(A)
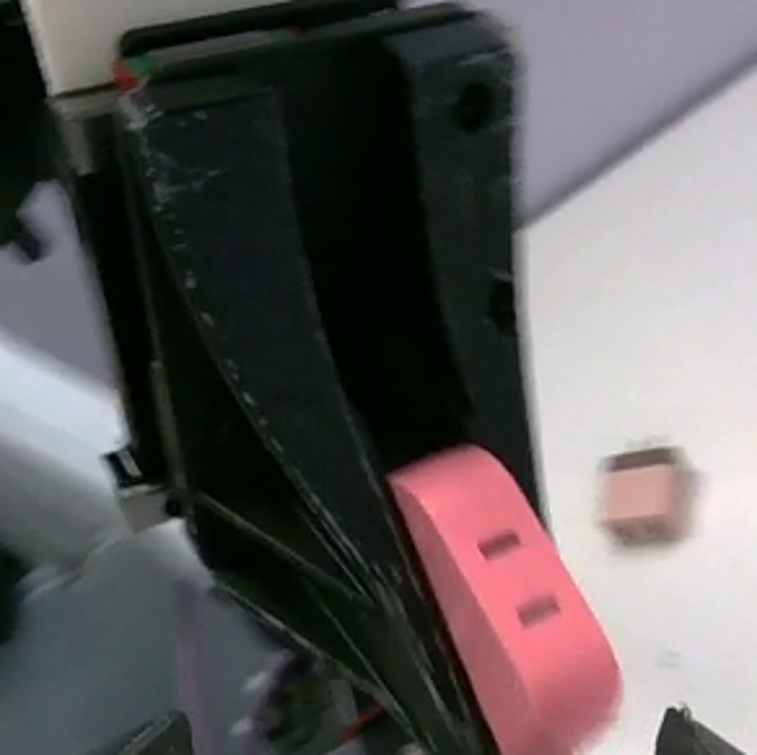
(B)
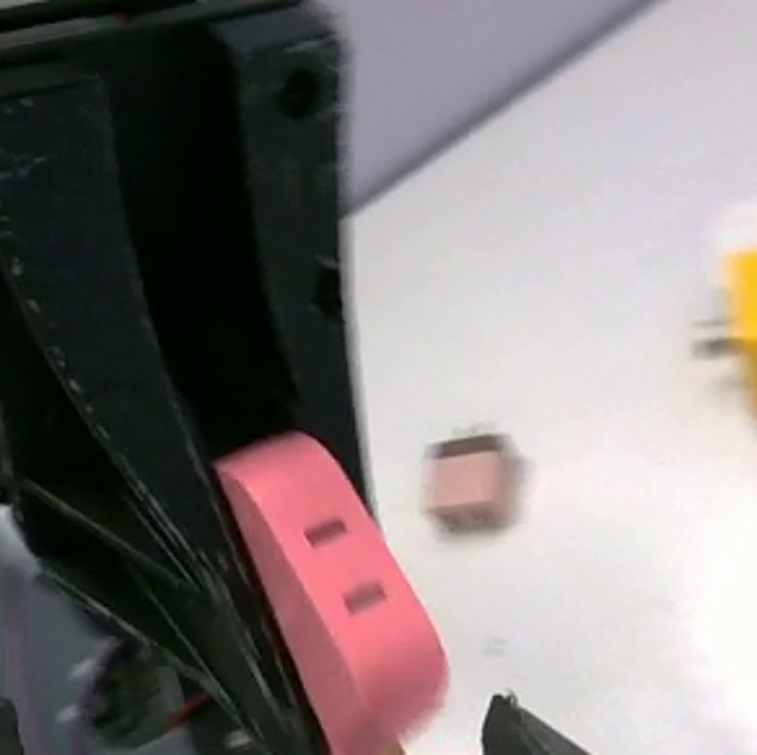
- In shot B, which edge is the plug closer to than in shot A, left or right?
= left
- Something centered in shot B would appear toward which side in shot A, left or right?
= right
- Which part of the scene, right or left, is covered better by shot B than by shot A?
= right
